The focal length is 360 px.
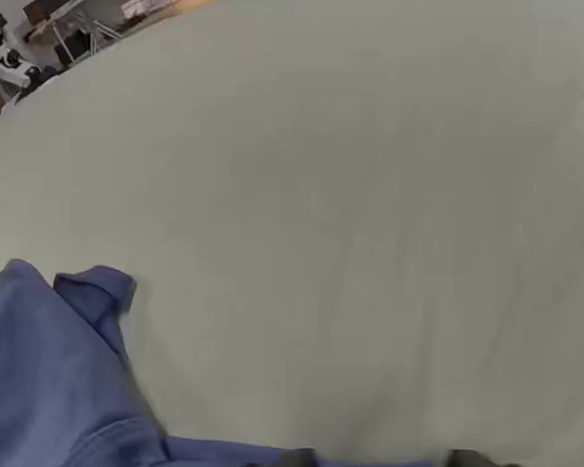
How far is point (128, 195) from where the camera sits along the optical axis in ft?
0.745

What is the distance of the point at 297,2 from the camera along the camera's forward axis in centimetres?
41.6

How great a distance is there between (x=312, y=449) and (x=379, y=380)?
3.2 centimetres

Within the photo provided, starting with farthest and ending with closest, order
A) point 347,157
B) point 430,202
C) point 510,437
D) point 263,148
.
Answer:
point 263,148
point 347,157
point 430,202
point 510,437

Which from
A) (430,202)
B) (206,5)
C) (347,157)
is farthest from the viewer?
(206,5)

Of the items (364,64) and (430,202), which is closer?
(430,202)

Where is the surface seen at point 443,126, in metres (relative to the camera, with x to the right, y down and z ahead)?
(0.077, -0.060, 0.176)

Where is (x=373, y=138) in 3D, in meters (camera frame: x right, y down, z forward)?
(0.041, -0.052, 0.184)

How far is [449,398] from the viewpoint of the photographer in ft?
0.318

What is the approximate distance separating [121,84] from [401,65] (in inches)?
13.88

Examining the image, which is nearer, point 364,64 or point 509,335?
point 509,335

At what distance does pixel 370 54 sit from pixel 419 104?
0.087 meters

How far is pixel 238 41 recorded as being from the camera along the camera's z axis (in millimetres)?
360

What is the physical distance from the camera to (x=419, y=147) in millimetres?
170

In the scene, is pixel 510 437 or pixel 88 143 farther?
pixel 88 143

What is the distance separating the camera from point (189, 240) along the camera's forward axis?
0.180 meters

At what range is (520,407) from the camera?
8.6 centimetres

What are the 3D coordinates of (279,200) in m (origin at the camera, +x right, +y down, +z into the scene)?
(-0.006, -0.016, 0.175)

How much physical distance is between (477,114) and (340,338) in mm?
146

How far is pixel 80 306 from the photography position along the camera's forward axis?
153mm

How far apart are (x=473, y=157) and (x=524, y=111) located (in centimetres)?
5.7

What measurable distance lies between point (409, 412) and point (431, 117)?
15.5 cm

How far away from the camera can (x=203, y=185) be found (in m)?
0.204
